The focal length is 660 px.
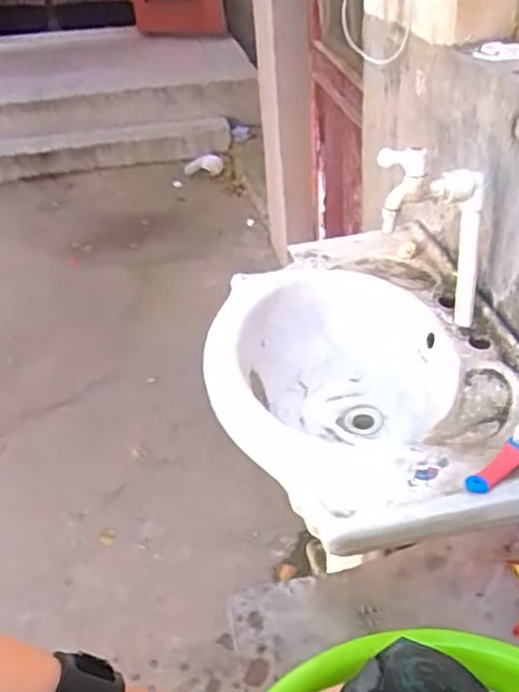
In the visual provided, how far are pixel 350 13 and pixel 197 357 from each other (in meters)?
1.215

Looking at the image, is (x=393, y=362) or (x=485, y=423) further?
(x=393, y=362)

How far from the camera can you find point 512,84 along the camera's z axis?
80.3cm

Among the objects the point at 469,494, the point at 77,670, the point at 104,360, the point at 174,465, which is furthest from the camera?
the point at 104,360

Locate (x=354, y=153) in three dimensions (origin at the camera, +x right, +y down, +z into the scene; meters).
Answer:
(0.265, -0.528, 1.849)

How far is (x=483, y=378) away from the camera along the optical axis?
835mm

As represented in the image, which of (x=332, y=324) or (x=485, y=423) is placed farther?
(x=332, y=324)

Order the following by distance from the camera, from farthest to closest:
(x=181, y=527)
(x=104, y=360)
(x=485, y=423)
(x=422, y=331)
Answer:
(x=104, y=360) > (x=181, y=527) > (x=422, y=331) > (x=485, y=423)

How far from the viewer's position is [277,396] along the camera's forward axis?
101.6cm

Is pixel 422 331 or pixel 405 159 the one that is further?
pixel 422 331

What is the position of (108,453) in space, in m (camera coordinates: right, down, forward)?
(-0.441, 0.319, 1.973)

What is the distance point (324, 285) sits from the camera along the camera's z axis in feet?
3.554

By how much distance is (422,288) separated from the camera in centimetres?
101.1

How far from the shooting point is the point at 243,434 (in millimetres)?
822

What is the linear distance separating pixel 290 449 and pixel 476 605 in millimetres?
331

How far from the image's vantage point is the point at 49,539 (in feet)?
5.660

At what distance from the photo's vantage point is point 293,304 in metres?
1.069

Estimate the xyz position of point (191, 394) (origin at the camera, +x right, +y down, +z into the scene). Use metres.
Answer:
(-0.211, 0.155, 2.107)

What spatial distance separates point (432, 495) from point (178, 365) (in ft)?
5.235

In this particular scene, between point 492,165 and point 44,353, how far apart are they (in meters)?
1.880

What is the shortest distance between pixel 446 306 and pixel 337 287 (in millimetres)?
188

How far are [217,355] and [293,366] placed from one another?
0.611 ft

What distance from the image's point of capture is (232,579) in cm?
157.6
